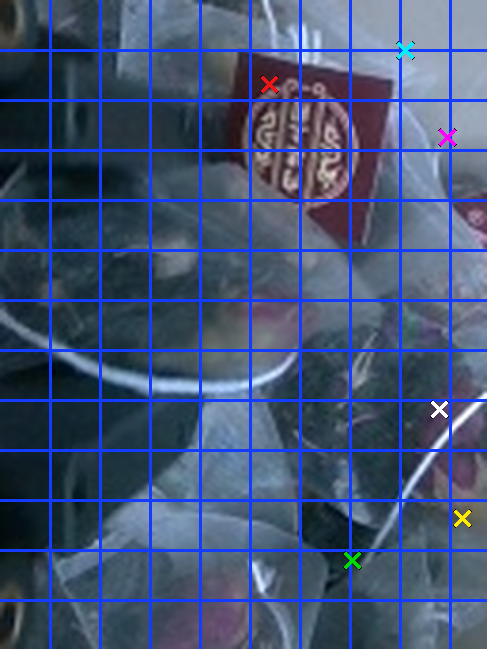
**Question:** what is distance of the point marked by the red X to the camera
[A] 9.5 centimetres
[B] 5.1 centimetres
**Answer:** A

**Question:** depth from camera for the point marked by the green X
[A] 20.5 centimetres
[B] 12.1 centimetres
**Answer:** B

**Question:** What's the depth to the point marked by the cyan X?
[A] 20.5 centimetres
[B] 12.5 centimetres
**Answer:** B

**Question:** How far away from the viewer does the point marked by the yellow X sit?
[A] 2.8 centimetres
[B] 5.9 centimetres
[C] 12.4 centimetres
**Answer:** C

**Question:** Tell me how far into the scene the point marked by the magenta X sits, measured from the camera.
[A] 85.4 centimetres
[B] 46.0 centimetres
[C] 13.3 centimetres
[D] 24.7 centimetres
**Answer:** C

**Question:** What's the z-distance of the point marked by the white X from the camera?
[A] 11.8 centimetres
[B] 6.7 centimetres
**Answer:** A

